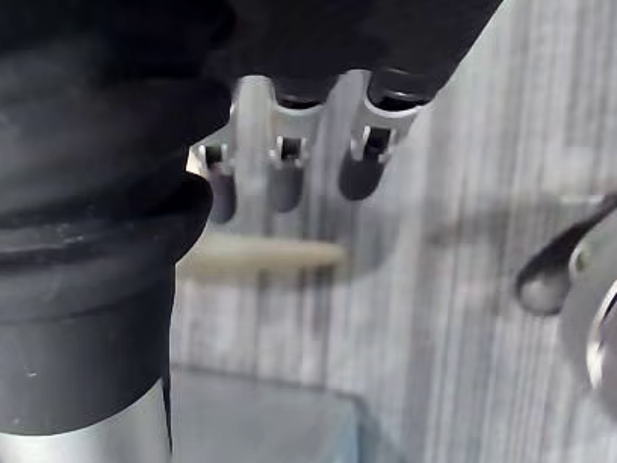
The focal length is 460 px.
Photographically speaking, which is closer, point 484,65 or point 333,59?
point 333,59

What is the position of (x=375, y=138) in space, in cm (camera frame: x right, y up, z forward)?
(2.2, 3.1, 15.9)

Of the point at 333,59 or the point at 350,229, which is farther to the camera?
the point at 350,229

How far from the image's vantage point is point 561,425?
59.5 centimetres

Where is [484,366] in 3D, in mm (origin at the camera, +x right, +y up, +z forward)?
(218, -171, 609)

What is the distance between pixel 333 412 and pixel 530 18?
51.3 centimetres

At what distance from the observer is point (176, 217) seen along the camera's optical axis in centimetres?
5.9

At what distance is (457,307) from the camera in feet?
2.003

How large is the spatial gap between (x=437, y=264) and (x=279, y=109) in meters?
0.499

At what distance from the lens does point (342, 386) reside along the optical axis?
2.141 ft

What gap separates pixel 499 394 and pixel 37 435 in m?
0.638

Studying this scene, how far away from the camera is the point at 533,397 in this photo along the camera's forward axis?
0.599 m

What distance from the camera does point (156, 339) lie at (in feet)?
0.219

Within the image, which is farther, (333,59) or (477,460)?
(477,460)

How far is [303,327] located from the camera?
0.659 meters

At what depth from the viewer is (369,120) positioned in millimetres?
149

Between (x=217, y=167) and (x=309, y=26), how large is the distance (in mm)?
73

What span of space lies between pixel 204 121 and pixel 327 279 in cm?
59.2

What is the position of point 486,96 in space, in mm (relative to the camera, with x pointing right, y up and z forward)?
(210, 162, 588)

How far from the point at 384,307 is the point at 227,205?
495 mm

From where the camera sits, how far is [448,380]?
0.620m
